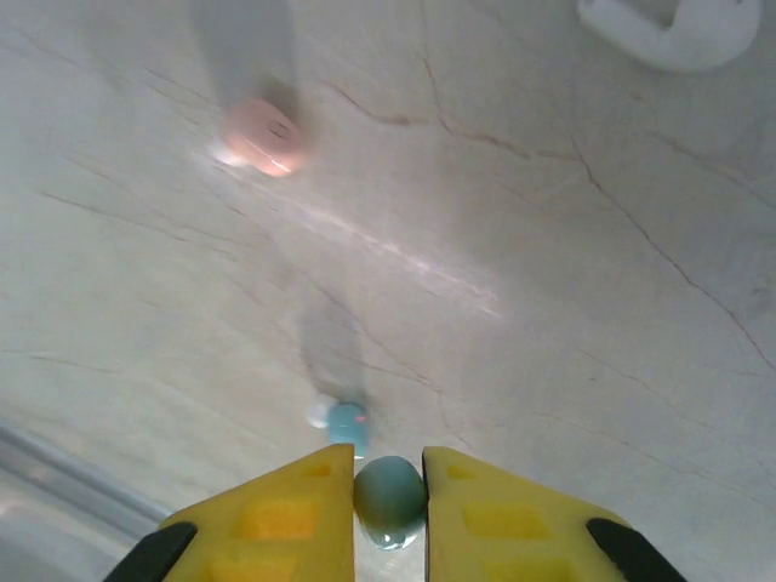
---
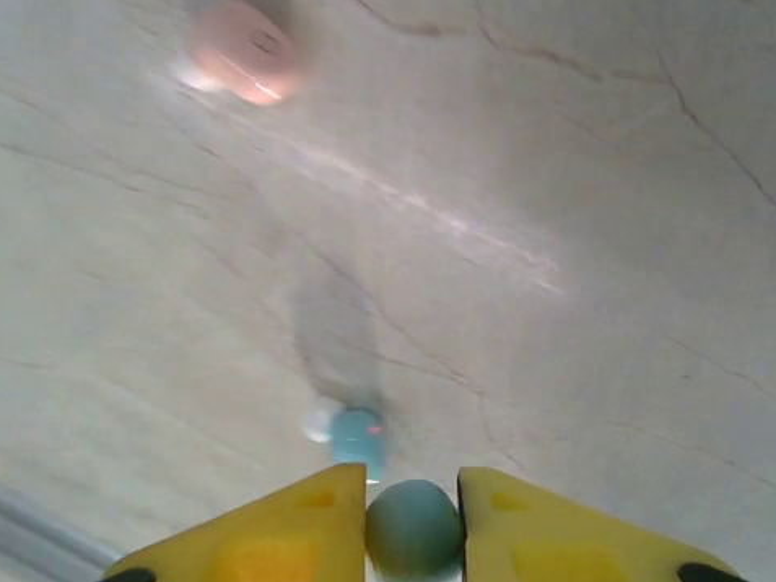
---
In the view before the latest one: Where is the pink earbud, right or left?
Left
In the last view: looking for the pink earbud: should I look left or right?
Left
